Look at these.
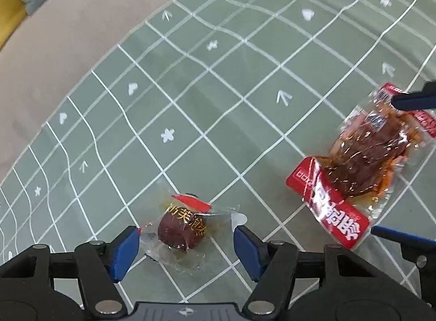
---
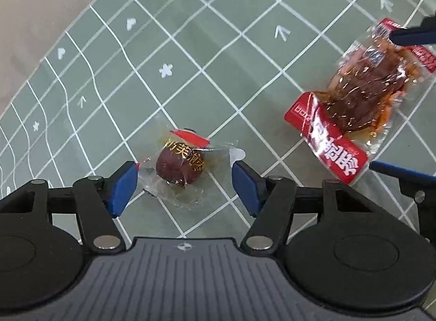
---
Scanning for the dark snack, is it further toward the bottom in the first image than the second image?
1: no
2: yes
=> 2
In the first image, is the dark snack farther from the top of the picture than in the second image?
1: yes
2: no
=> 1
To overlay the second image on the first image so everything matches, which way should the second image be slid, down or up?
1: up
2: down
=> 2
